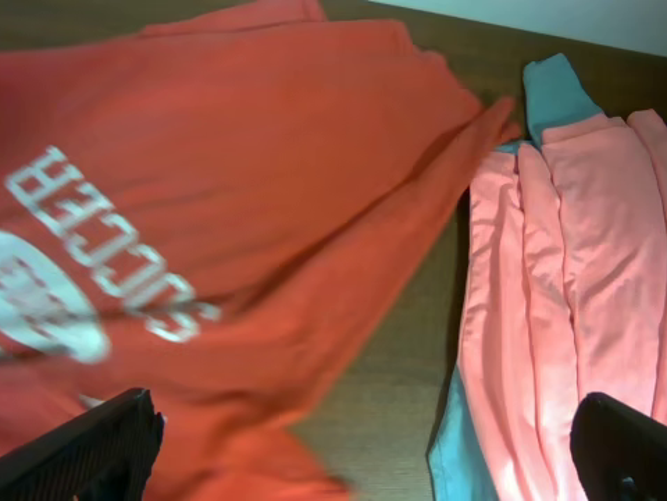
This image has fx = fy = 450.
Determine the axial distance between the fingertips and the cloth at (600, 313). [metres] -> 0.294 m
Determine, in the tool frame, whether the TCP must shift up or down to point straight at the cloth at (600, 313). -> down
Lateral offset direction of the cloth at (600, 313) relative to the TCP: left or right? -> right
